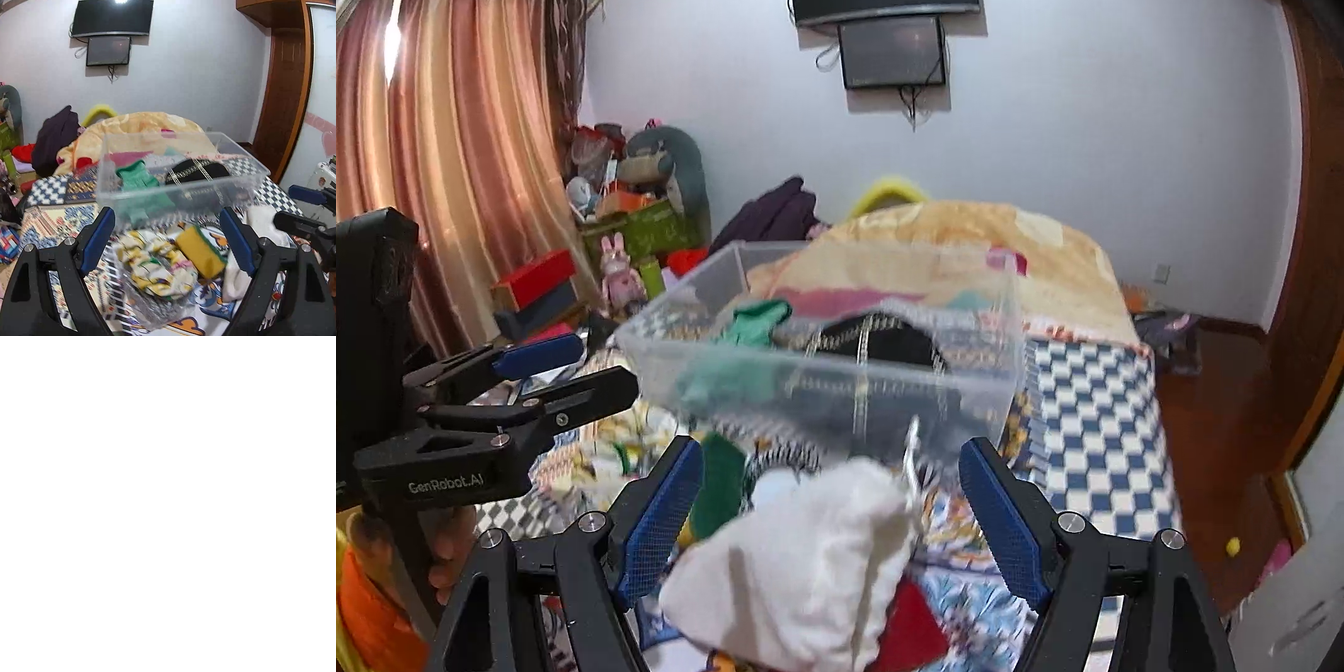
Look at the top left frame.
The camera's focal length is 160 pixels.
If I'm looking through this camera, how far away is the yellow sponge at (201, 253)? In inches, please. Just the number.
5.9
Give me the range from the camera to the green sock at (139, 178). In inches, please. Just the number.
10.0
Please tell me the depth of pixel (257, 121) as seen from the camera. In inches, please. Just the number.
84.1
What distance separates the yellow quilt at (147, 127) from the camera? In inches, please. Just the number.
31.8
